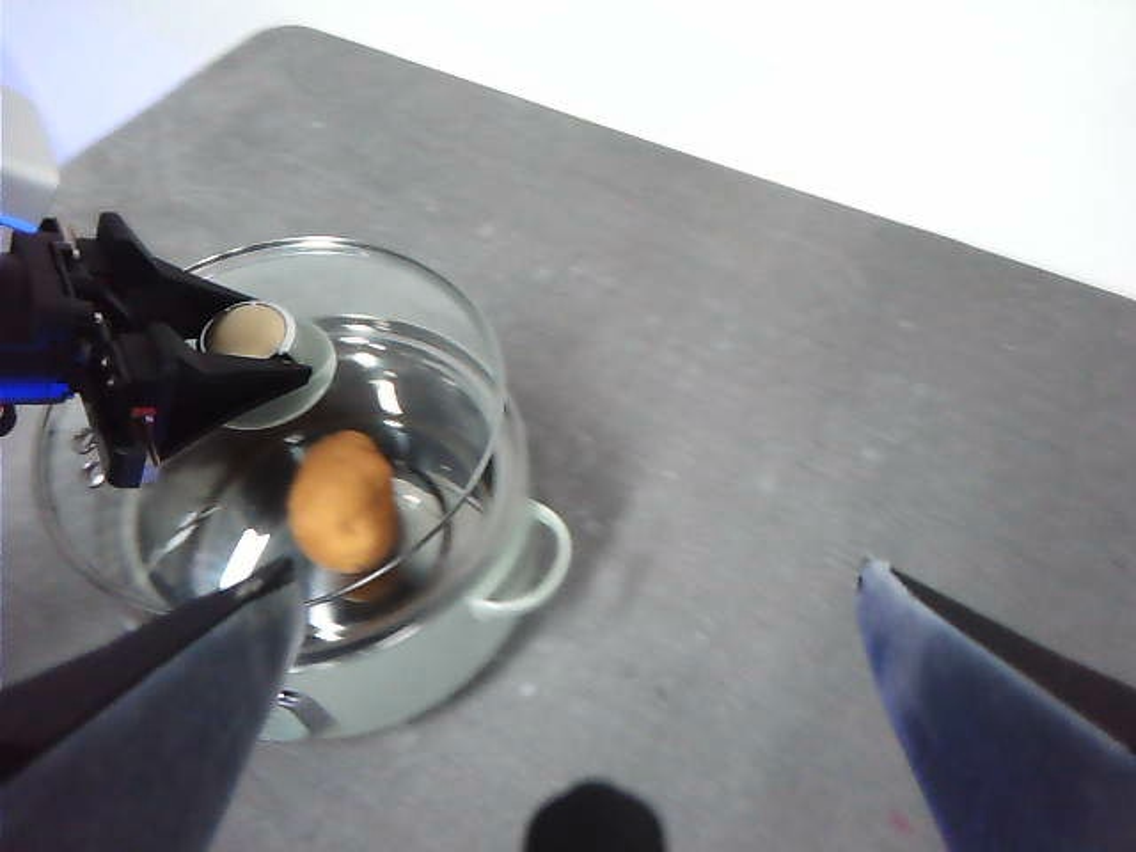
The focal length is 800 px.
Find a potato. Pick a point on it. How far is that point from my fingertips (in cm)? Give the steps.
Where the fingertips would meet: at (581, 577), depth ≈ 13.4 cm
Potato: at (345, 503), depth ≈ 48.4 cm
Forward = object depth - fingertip depth = 48.4 - 13.4 = 35.0 cm
Right of the fingertips ≈ -14.3 cm
Down from the fingertips ≈ 2.2 cm
Straight-line distance = √(forward² + right² + down²) = √(35.0² + (-14.3)² + 2.2²) = 37.9 cm
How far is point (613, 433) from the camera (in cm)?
64.0
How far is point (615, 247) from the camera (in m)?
0.76
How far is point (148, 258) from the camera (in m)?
0.41
